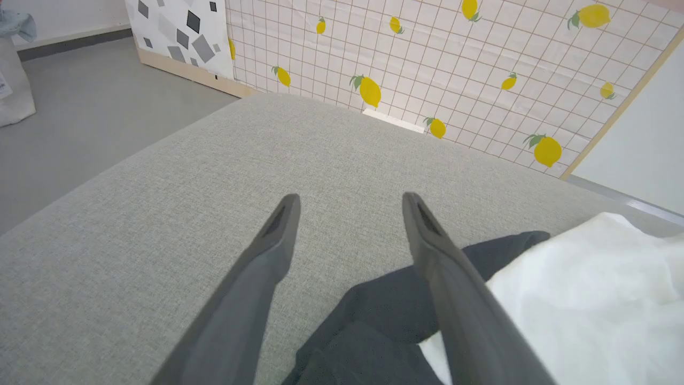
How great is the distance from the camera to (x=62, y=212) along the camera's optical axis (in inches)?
8.78

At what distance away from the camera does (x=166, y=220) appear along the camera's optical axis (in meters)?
0.219

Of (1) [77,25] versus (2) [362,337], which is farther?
(1) [77,25]

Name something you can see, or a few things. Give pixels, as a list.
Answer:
- garment (587, 299)

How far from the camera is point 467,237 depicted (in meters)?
0.242

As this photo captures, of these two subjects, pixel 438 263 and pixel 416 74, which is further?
pixel 416 74

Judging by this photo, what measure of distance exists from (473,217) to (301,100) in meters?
0.319

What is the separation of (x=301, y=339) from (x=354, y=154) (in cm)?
21.0

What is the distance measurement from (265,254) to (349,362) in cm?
11.6

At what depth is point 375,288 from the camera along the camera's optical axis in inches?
7.52

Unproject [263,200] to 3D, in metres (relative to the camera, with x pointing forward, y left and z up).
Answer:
(0.244, 0.072, -0.017)

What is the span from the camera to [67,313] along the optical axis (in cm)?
15.9

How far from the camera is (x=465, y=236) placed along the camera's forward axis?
243mm

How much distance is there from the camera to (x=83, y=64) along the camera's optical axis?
1.173m

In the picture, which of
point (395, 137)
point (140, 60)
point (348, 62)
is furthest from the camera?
point (140, 60)

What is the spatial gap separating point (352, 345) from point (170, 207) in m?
0.191

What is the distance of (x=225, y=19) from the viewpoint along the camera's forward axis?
92.8 cm

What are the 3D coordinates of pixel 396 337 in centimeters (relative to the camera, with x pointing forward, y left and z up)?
(17.1, -3.7, -10.2)
